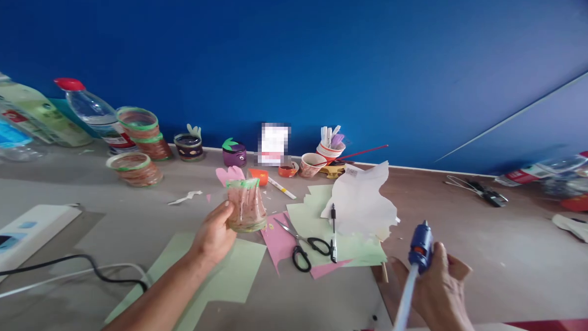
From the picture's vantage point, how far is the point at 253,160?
0.460 meters

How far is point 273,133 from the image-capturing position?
0.454 meters

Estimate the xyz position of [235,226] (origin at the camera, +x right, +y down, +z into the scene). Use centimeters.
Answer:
(-9.4, 13.0, 24.5)

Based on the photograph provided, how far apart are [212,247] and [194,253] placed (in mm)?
24

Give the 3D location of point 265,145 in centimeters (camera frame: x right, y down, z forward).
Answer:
(-8.6, -7.7, 45.5)

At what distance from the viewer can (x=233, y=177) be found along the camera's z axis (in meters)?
0.299

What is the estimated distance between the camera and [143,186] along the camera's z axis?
13.50 inches

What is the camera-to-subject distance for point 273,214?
361mm

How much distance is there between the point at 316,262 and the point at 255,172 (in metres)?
0.278

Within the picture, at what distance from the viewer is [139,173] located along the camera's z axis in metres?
0.302

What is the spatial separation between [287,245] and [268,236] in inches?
1.73

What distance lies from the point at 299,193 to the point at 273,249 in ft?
0.586

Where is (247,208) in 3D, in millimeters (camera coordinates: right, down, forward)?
(-78, 94, 253)

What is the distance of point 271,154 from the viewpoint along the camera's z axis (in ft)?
1.507

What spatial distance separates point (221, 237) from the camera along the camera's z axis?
224mm

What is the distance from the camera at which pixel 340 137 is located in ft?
1.487

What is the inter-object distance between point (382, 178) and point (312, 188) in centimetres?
21.0
